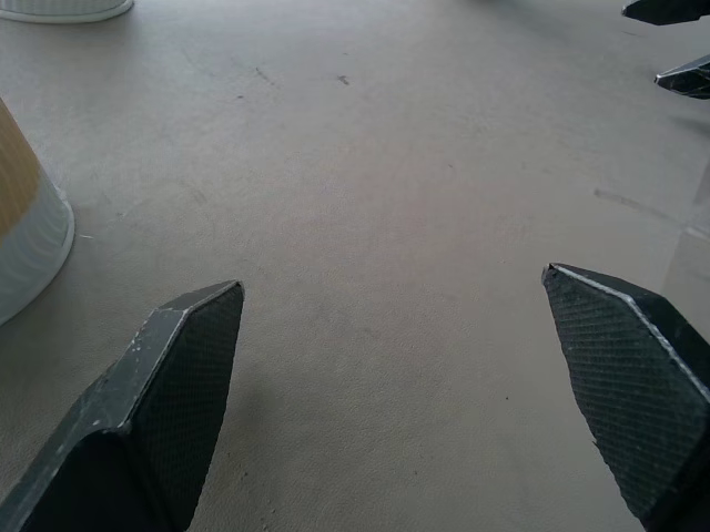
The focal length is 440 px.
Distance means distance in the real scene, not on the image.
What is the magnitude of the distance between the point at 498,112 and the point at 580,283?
0.157 metres

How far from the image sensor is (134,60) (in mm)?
191

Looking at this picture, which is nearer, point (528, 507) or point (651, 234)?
point (528, 507)

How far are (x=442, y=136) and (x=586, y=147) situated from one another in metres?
0.074

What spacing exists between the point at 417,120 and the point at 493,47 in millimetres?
119

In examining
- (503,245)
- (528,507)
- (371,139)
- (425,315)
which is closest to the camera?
(528,507)

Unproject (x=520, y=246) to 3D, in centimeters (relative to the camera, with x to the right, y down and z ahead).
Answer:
(5.7, -0.8, 15.2)

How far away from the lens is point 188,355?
7.1cm

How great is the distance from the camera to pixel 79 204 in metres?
0.131

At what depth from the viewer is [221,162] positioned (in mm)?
155

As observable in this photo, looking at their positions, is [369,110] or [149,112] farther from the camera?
[369,110]

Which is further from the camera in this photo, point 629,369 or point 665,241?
point 665,241

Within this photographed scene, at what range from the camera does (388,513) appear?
0.093 m

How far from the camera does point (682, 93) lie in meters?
0.272

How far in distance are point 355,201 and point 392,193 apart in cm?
1.5

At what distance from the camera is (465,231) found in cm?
15.2

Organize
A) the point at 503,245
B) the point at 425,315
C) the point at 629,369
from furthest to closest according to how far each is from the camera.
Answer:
the point at 503,245
the point at 425,315
the point at 629,369

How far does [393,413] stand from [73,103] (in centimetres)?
16.2

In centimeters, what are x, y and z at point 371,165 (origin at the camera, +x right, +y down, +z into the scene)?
(0.5, -4.0, 17.0)

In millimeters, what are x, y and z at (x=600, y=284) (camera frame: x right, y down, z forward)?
(45, 3, 81)

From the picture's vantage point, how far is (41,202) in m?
0.118

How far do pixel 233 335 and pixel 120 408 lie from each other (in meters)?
0.042

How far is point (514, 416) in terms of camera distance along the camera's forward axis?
110 millimetres
